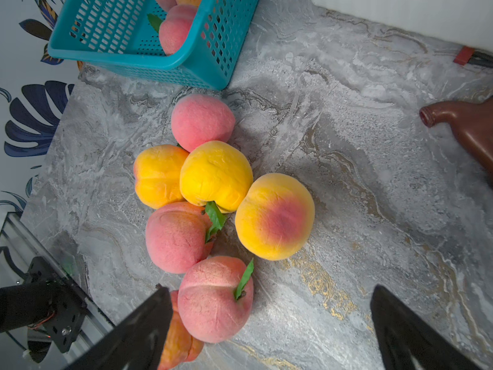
Input: Suppose a half-photo thumbnail must exclude the brown tap. Which half, right or left, should it show?
Output: left
Input: If I tell someone standing where the camera is to look left of the blushed peach located at column 215, row 316 to find the brown tap, is that correct advice?
Output: no
Input: Suppose you tipped the photo onto its side so its top edge faced right. Which of the yellow peach located at column 275, row 216 or the brown tap would sit nearer the left edge?
Output: the yellow peach
Input: Trimming the image from the top edge downward, which of the brown tap or the blushed peach located at column 215, row 316 stays visible longer?
Output: the blushed peach
